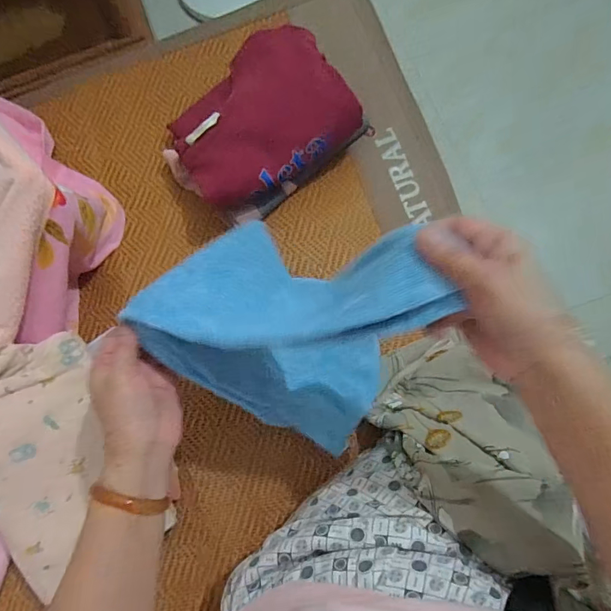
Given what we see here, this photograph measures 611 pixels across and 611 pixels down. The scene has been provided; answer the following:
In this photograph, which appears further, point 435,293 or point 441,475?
point 441,475

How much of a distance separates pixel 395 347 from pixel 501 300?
289 millimetres

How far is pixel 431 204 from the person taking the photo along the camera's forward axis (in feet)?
1.91

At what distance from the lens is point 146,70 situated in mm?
671

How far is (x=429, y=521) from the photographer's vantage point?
0.38 m

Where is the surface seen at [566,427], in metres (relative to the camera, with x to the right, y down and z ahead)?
(0.161, 0.075, 0.260)

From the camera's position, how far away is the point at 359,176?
0.59 meters

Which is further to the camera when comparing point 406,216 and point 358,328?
point 406,216

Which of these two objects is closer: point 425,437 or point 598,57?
point 425,437

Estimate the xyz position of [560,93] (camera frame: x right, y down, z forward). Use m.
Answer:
(0.679, -0.563, 1.156)

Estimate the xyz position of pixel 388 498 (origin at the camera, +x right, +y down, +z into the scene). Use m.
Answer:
(0.080, 0.185, 0.403)

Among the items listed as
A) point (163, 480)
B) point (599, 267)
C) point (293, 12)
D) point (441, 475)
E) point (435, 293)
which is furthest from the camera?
point (599, 267)

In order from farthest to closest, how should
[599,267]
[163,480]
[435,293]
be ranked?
[599,267] → [163,480] → [435,293]

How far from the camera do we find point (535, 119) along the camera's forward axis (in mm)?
1185

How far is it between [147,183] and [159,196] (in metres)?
0.03

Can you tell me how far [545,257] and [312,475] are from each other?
101.4 centimetres

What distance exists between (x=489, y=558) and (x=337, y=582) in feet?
0.44

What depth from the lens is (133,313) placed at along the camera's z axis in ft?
1.18

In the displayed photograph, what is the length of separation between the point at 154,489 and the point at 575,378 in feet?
1.02

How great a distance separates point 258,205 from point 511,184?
950 millimetres

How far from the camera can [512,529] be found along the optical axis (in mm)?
368

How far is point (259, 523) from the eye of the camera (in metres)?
0.51

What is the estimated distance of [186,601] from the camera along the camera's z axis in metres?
0.49
